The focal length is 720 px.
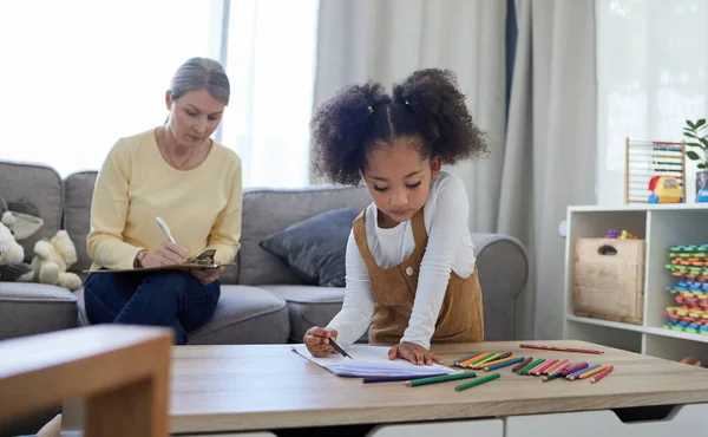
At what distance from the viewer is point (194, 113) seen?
6.39 feet

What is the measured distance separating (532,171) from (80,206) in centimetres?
199

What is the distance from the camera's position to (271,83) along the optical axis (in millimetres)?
3094

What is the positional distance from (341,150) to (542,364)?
0.58 m

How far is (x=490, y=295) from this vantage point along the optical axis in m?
2.39

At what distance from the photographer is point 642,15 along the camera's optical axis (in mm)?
2926

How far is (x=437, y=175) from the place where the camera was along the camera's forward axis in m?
1.56

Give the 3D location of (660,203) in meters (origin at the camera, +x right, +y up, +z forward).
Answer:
(1.03, 0.05, 2.43)

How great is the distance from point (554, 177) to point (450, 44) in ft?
2.70

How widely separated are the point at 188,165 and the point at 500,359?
1.14 meters

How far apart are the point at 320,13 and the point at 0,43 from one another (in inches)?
50.5

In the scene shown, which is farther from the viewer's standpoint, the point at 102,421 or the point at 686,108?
the point at 686,108

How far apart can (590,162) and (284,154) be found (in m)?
1.32

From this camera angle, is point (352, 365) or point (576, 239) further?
point (576, 239)

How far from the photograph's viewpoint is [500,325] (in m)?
2.42

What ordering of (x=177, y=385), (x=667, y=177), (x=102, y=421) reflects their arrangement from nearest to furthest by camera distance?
1. (x=102, y=421)
2. (x=177, y=385)
3. (x=667, y=177)

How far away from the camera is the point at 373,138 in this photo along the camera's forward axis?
1.45 m

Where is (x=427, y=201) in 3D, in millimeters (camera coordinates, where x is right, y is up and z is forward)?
(156, 36, 1529)

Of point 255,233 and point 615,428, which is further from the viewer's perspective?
point 255,233

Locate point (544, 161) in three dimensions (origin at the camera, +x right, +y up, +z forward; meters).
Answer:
(0.86, 0.26, 3.28)

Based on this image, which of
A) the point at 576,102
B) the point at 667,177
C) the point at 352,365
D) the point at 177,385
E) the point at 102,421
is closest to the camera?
the point at 102,421

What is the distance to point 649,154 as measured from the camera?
9.07 feet

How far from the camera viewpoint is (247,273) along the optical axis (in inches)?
106
